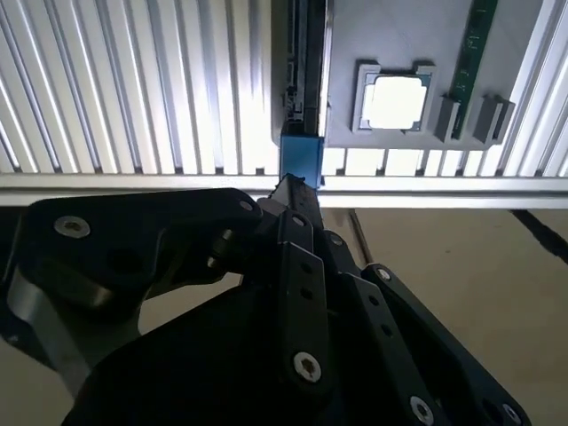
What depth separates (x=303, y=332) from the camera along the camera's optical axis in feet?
0.23

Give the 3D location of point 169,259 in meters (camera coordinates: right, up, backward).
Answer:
(-0.029, -0.011, -0.089)

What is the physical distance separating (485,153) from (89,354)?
37.0 centimetres

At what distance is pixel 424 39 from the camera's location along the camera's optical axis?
0.28 meters

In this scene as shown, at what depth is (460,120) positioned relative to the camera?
0.29m

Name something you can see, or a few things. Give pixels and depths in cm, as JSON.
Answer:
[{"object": "disk", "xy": [300, 90], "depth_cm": 15.8}]

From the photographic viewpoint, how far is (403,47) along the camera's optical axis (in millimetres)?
280

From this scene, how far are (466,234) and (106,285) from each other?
4.883 ft

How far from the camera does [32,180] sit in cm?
35.1

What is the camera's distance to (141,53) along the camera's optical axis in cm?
28.9

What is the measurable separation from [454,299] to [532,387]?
2.524 ft

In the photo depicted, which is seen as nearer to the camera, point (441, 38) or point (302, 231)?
point (302, 231)

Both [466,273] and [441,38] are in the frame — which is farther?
[466,273]

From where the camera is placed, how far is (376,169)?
0.35m

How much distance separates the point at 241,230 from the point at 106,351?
47 millimetres

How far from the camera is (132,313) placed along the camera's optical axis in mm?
70

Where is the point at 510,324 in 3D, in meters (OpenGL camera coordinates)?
(1.029, -0.493, -1.580)

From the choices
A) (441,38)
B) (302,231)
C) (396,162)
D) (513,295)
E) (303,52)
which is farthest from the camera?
(513,295)
